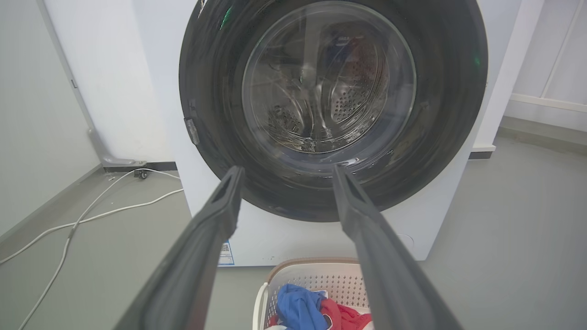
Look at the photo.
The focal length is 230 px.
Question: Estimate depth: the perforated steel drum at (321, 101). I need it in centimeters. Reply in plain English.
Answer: Somewhere near 45.3 cm.

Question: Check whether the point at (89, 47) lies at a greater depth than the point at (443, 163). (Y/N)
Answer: Y.

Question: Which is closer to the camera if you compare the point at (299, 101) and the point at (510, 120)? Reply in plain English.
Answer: The point at (299, 101).

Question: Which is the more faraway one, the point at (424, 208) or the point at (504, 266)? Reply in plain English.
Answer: The point at (504, 266) is more distant.

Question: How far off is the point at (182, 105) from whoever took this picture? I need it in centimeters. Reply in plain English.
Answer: It's about 37.5 cm away.

